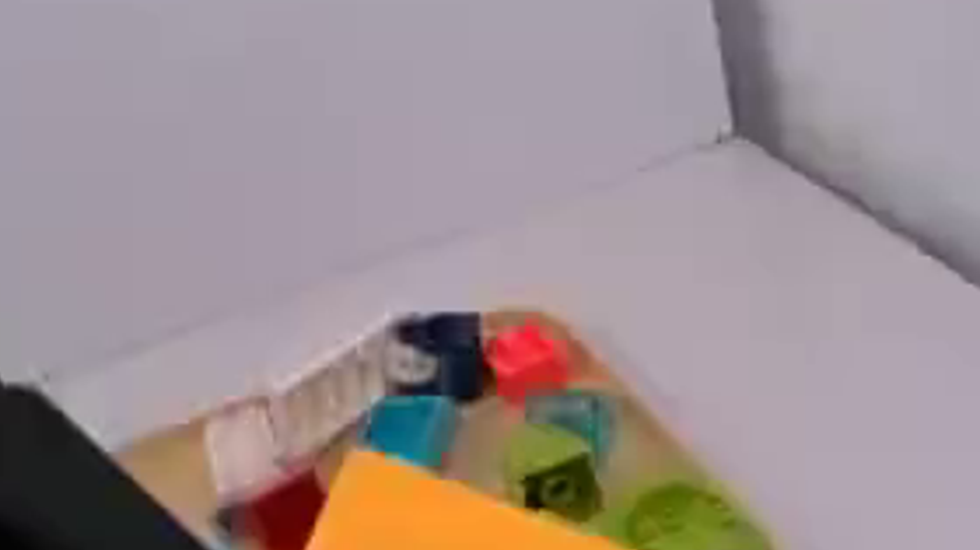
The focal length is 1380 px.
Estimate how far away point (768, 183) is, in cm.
77.9
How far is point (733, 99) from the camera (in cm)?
85.5
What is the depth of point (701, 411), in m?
0.602
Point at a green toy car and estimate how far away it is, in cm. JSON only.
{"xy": [687, 527], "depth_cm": 49.2}
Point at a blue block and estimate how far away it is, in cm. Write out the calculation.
Location: (414, 425)
Edge pixels: (371, 411), (451, 438)
Size in the image = √((451 - 371)² + (438 - 411)²) = 84 px
True size ≈ 4.0 cm
Distance = focal length × true size / size in the image = 1380 × 4.0 / 84 = 65.7 cm
